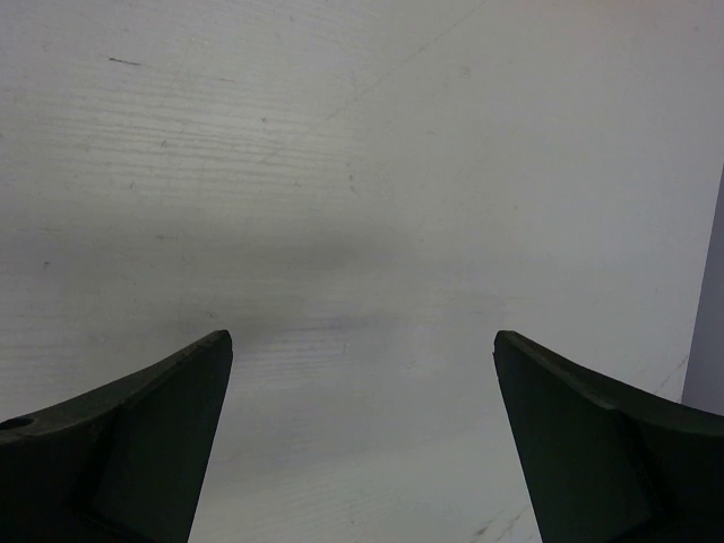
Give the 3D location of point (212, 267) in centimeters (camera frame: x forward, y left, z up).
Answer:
(17.6, 6.3, 0.4)

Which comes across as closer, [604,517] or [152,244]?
[604,517]

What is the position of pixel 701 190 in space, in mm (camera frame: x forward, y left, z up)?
(316, -238, 63)

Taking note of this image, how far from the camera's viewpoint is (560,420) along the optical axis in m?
0.10

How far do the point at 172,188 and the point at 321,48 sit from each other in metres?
0.08

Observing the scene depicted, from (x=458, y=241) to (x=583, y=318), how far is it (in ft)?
0.37

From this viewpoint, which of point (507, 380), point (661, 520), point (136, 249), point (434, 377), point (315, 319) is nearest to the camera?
point (661, 520)

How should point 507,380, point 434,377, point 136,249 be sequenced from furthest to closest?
point 434,377 > point 136,249 > point 507,380

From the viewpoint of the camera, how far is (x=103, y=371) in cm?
16.5

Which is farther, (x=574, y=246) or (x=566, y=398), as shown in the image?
(x=574, y=246)

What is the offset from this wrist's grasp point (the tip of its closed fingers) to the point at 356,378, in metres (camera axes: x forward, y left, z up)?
(0.065, 0.005, -0.030)

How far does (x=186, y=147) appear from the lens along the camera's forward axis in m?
0.17

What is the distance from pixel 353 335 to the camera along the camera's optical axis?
209 millimetres

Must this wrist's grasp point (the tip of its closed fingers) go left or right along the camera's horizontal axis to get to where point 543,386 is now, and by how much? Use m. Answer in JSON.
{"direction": "right", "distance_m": 0.044}

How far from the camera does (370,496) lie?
0.23 metres

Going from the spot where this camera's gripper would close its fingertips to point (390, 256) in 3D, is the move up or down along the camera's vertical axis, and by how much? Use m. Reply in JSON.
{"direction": "up", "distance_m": 0.028}

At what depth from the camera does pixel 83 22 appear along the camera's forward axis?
0.14 metres

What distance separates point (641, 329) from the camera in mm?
311

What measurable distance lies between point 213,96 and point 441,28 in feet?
0.36

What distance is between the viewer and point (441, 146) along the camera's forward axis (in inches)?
8.41

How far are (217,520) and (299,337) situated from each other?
8.9 centimetres

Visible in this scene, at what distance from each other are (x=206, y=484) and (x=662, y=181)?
32.4cm

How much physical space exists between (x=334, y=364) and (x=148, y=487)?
0.12 m

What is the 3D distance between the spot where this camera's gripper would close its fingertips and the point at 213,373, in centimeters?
5.0

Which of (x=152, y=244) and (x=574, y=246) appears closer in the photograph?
(x=152, y=244)

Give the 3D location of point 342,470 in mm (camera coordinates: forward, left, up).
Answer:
(219, 14, -95)

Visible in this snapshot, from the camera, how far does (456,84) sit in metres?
0.21
